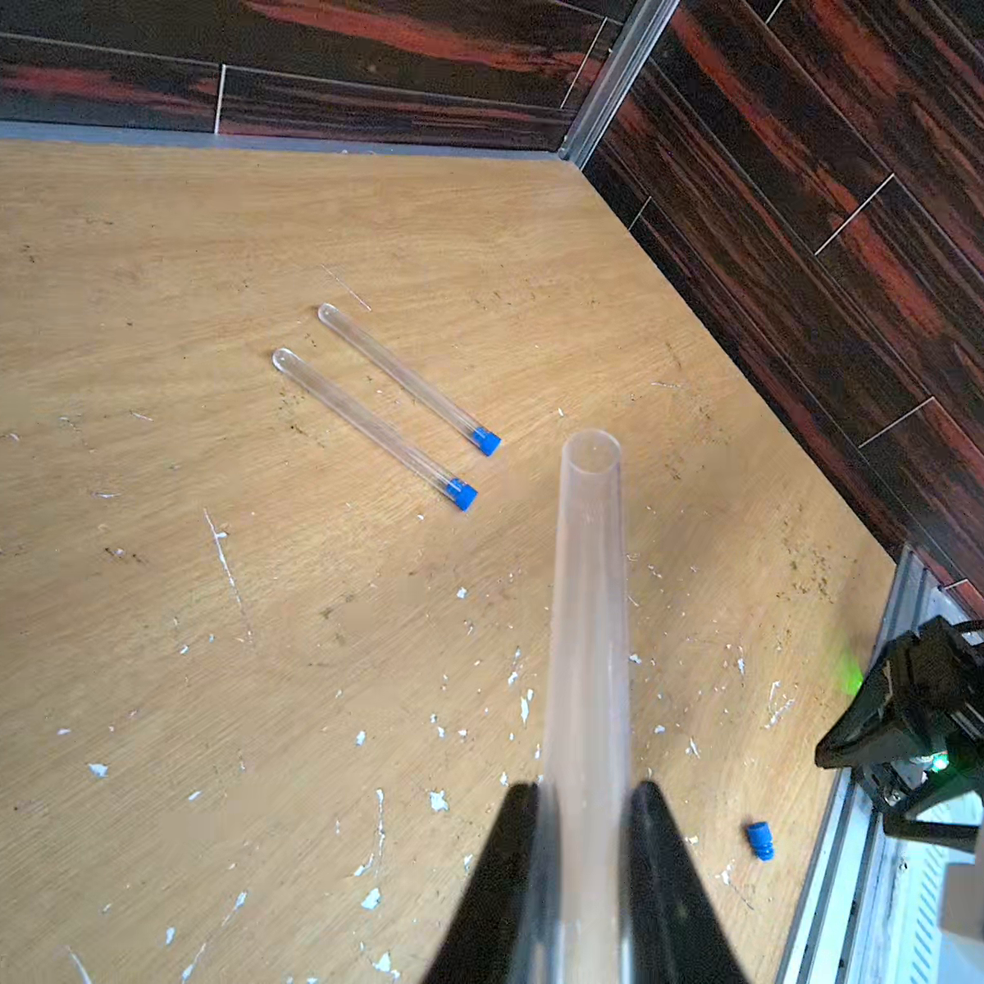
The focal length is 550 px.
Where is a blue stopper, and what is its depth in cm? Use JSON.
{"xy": [760, 835], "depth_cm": 40.5}
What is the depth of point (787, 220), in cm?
70.5
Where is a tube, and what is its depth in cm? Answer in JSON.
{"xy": [284, 360], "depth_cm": 37.9}
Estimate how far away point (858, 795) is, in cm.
48.6
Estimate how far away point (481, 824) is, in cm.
30.8
